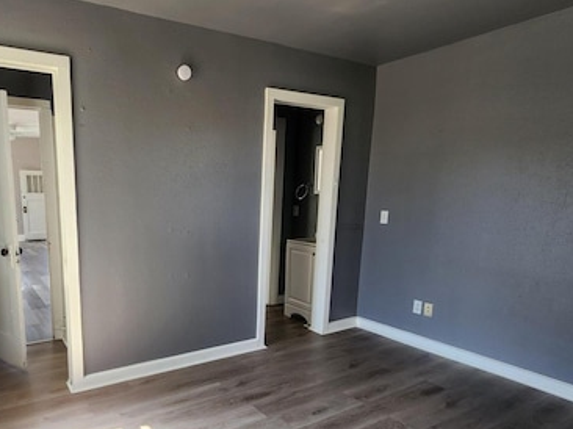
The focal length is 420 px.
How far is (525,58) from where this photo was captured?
3.46 m

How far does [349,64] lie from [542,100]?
4.93 feet

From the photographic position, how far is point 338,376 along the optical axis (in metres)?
3.22

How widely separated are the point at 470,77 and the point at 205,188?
2214mm

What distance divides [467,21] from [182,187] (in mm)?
2257

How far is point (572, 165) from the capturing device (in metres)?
3.25

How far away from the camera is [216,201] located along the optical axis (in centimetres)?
328

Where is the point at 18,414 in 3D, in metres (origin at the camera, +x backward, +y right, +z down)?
(-2.19, -1.69, 1.25)

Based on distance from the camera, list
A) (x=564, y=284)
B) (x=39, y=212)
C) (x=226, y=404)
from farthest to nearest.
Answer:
(x=39, y=212)
(x=564, y=284)
(x=226, y=404)

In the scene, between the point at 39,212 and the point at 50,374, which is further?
the point at 39,212

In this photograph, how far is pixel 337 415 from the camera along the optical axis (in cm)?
263

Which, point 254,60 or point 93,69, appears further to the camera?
point 254,60

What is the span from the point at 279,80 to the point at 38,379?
3.01 m

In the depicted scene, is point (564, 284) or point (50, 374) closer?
point (50, 374)

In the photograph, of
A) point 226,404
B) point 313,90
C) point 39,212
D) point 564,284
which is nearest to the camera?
point 226,404

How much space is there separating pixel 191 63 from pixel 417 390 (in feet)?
9.37

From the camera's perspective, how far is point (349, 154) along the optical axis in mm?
4225

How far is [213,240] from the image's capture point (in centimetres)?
328

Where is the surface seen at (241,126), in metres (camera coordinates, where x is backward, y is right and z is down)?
(-3.38, -0.39, -0.67)

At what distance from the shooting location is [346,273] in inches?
171

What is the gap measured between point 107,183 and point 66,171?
28 centimetres

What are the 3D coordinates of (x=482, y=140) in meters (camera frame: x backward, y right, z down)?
(-3.67, 1.43, -0.52)

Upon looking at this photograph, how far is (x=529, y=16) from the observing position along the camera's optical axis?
3.36m
